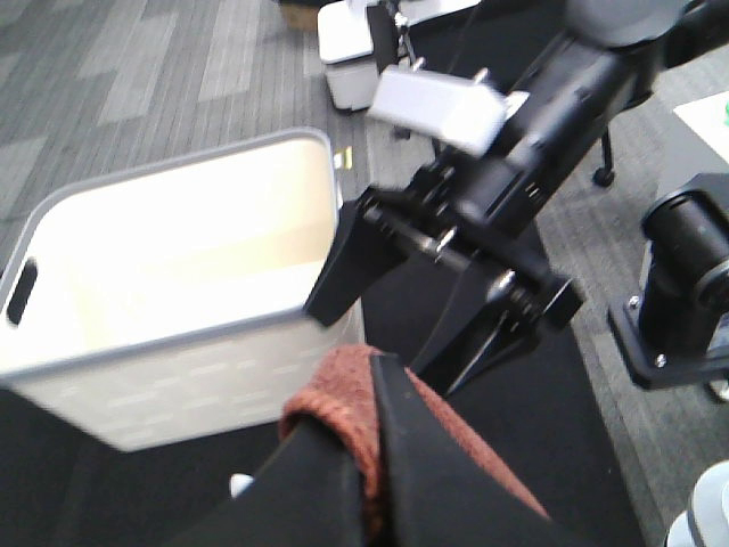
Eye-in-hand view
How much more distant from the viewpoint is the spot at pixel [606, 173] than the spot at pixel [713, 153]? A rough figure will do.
0.6 m

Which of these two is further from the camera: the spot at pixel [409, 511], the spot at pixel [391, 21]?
the spot at pixel [391, 21]

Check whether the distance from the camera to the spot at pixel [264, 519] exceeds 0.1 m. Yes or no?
no

